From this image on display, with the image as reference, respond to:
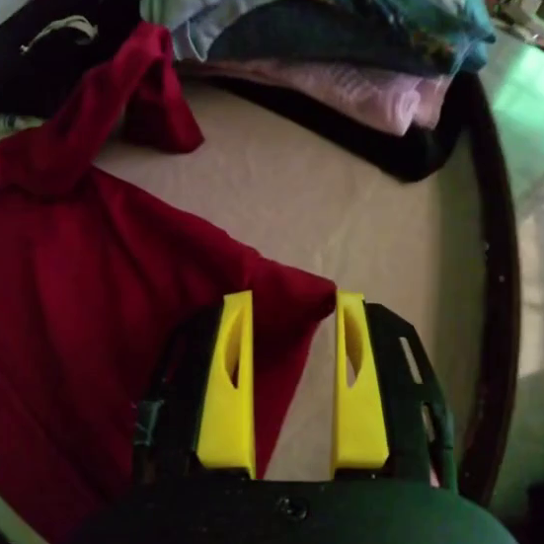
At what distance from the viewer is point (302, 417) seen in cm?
19.6

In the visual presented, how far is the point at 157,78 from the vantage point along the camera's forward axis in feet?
0.663

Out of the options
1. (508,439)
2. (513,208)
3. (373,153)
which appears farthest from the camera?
(373,153)

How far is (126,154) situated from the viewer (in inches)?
11.33

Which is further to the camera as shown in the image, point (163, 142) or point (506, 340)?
point (163, 142)

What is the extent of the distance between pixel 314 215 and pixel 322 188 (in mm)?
30

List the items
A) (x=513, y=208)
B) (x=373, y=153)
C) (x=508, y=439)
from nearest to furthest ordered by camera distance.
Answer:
(x=508, y=439) → (x=513, y=208) → (x=373, y=153)

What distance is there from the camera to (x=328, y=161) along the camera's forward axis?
10.03 inches

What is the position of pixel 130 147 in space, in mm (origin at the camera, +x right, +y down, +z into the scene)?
(-166, -147, 290)

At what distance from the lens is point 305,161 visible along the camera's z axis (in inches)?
10.11

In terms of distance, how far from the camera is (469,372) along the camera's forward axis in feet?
0.621

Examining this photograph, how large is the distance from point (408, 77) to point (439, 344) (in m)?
0.256

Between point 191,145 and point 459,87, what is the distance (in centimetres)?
30.9

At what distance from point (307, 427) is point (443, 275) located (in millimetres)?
173

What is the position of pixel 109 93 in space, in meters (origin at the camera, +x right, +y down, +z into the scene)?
(-0.136, -0.150, 0.185)

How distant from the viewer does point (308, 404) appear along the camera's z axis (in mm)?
199

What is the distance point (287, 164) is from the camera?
258 mm

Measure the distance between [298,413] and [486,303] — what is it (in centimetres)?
19.0

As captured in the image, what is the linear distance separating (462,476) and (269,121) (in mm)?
384

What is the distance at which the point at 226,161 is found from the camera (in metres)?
0.266

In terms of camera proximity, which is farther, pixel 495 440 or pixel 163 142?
pixel 163 142

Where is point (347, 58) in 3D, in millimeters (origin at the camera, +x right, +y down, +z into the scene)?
(67, -204, 216)

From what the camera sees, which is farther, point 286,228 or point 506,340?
point 286,228
